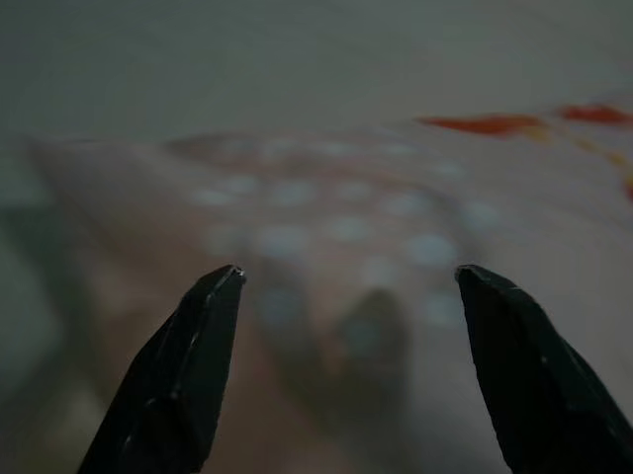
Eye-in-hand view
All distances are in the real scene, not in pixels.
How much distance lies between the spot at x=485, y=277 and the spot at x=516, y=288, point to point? 1.0 centimeters
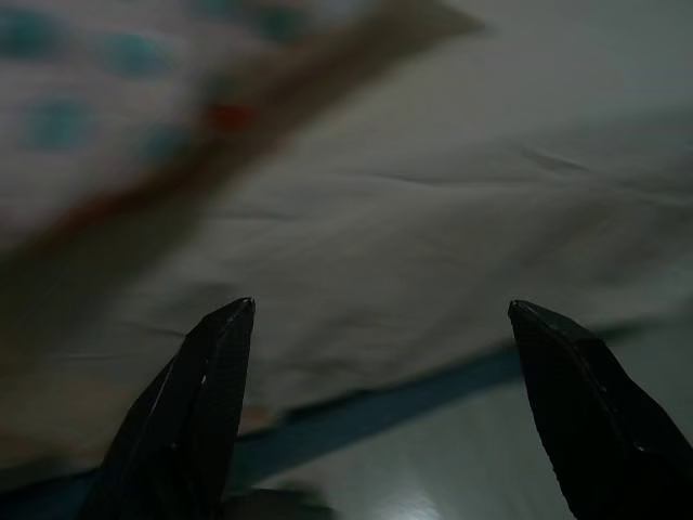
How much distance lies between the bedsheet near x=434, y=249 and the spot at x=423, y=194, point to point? 4.3 centimeters
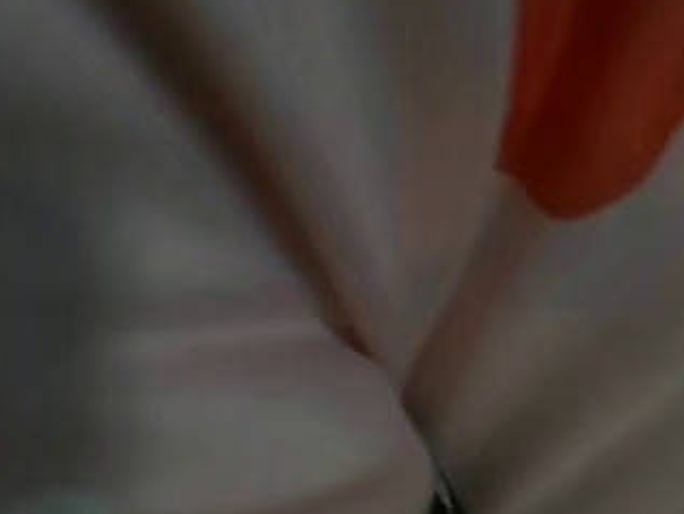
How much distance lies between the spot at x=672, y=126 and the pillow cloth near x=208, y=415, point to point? 5.2 centimeters
